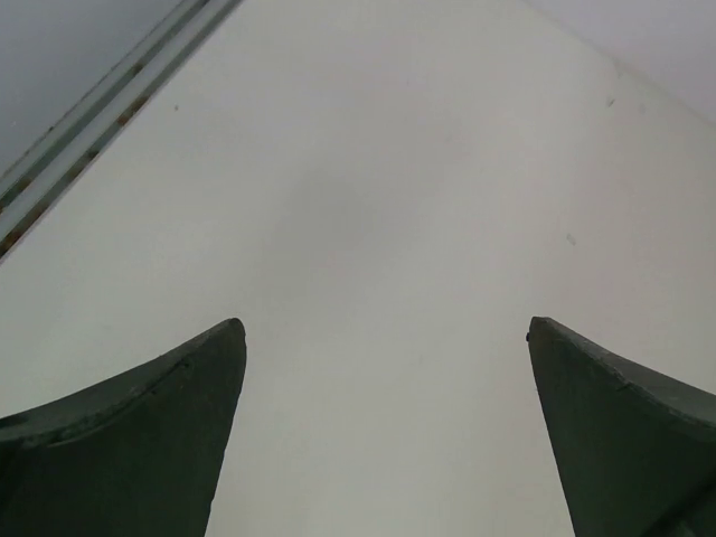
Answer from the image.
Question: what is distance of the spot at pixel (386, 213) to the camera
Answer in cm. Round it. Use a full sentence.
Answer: Relative to the camera, the spot at pixel (386, 213) sits at a depth of 43 cm.

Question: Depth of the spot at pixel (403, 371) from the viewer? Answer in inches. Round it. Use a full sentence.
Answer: The camera is separated from the spot at pixel (403, 371) by 15 in.

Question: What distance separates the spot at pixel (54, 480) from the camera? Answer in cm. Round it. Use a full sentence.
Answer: Measured from the camera, the spot at pixel (54, 480) is 7 cm away.

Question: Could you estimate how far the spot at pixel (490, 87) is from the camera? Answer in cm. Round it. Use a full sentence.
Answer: In this image, the depth of the spot at pixel (490, 87) is roughly 51 cm.

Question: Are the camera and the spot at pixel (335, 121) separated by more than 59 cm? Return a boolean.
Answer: False

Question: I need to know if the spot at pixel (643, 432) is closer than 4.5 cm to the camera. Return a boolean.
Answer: False

